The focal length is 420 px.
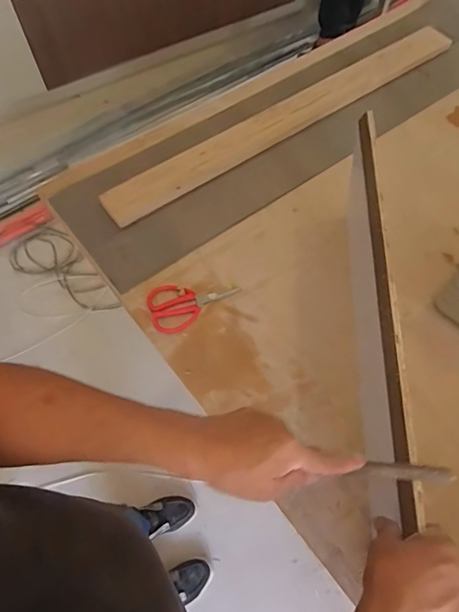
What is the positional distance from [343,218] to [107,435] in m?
0.645

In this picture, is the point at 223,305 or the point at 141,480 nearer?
the point at 223,305

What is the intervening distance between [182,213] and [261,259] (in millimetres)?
182

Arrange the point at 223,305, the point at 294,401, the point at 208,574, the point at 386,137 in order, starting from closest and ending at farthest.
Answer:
1. the point at 294,401
2. the point at 223,305
3. the point at 386,137
4. the point at 208,574

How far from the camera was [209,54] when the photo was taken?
222.8cm

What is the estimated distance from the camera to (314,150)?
0.935m

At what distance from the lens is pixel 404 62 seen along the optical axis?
3.482 feet

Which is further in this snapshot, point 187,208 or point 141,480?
point 141,480

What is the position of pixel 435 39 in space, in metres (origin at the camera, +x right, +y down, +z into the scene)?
(0.513, -0.647, 1.112)

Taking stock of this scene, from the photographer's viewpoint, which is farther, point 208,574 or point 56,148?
point 56,148

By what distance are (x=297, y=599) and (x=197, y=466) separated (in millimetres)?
1056

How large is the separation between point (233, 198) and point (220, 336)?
304mm

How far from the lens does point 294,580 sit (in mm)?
1162

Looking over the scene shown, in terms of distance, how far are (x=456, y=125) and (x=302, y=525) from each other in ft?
3.007

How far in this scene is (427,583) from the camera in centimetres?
32.5

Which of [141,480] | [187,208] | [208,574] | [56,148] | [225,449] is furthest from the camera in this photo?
[56,148]

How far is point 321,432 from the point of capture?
63.5 cm

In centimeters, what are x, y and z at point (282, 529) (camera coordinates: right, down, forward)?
(16.9, 71.4, 127.4)

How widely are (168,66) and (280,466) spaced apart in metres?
2.285

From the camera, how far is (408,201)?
0.859m

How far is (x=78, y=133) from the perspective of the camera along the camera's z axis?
1.924 metres

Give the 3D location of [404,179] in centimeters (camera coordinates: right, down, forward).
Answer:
(35.5, -24.7, 88.1)

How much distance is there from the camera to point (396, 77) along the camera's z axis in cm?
104.8
